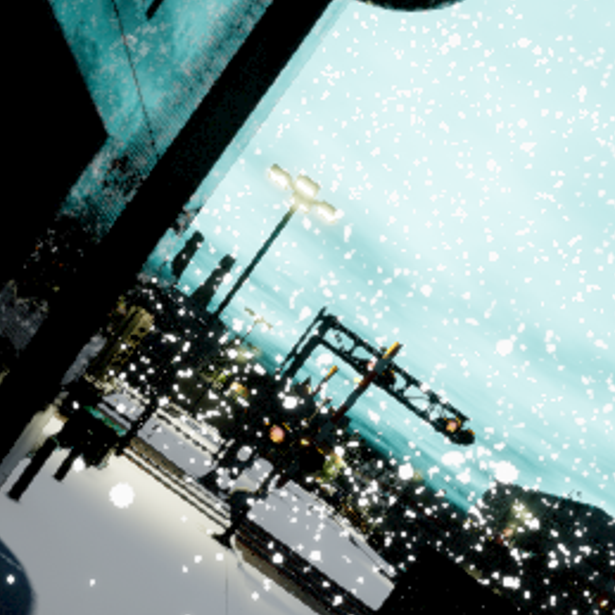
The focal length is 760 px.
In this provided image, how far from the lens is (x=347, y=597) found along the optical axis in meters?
30.2

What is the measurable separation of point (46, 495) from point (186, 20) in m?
9.24

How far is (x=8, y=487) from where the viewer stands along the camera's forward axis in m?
11.8

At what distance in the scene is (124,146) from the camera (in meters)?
7.08

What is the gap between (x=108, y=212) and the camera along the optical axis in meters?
7.81

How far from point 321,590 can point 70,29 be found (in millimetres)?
23844

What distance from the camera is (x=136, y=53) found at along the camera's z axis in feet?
20.0

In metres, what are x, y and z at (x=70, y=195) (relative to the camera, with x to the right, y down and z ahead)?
(-2.04, -0.91, 6.54)

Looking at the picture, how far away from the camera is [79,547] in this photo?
1141cm

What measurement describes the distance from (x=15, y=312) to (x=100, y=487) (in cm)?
1069

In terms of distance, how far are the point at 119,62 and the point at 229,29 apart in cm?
226

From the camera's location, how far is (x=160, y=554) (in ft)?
48.0

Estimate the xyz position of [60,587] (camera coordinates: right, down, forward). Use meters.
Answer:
(-3.25, 3.69, 9.24)

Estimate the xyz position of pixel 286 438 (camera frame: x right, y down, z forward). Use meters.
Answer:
(-0.65, 3.76, 21.15)

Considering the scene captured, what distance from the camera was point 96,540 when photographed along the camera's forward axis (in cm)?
1243

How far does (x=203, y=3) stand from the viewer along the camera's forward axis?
6.80 metres
